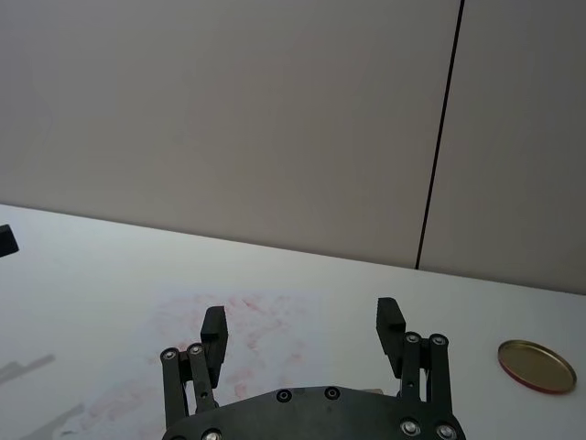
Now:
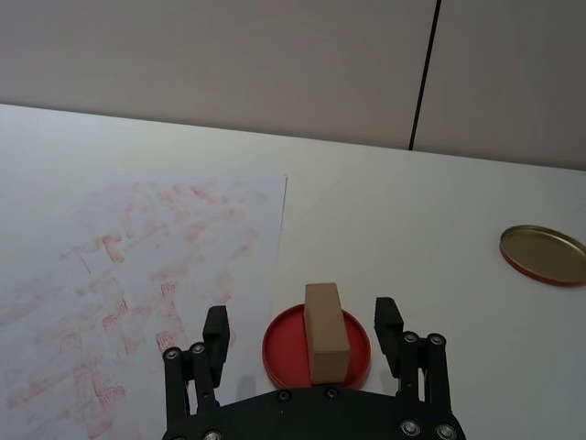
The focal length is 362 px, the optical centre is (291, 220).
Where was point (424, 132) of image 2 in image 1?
[429, 252]
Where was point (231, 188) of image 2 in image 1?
[276, 301]
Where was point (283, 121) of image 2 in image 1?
[312, 242]
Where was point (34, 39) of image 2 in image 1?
[113, 171]
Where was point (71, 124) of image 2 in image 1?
[132, 237]
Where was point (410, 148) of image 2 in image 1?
[416, 267]
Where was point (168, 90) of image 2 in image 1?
[218, 213]
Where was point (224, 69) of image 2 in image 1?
[267, 201]
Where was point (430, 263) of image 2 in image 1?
hidden
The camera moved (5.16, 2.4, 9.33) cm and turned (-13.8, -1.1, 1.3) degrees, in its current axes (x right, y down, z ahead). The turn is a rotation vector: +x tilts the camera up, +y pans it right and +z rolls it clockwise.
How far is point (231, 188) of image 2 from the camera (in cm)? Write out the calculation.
Match in image 1: (276, 301)
Lens distortion: small
With the camera's turn undone = (276, 301) rotated by (13.8, 1.1, -1.3) degrees = (284, 213)
Disparity in x = 284 - 231 = 53 px
Pixels from centre = 284 - 291 = -7 px
Depth = (focal length · move right - pixels from centre · move ahead) / disparity = (362 · 5.16 - (-7) · 9.33) / 53 = (1867.92 - (-65.31)) / 53 = 1933.23 / 53 = 36.5 cm
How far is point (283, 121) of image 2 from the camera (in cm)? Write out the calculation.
Match in image 1: (312, 242)
Lens distortion: small
With the camera's turn undone = (312, 242) rotated by (13.8, 1.1, -1.3) degrees = (319, 153)
Disparity in x = 319 - 283 = 36 px
Pixels from centre = 319 - 291 = 28 px
Depth = (focal length · move right - pixels from centre · move ahead) / disparity = (362 · 5.16 - 28 · 9.33) / 36 = (1867.92 - 261.24) / 36 = 1606.68 / 36 = 44.6 cm
